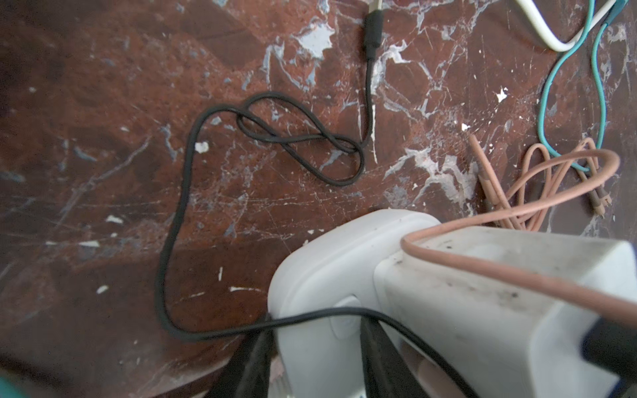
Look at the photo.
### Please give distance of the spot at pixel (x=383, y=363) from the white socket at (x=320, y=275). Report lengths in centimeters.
Around 3.4 cm, point to point.

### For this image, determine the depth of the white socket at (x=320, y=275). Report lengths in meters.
Approximately 0.089 m.

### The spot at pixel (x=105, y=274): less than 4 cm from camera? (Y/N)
N

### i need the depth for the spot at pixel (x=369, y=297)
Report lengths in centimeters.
It's about 9.6 cm away.

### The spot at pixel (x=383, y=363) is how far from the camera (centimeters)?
I'd say 6.6 cm.

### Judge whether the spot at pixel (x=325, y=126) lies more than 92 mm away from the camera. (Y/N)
Y

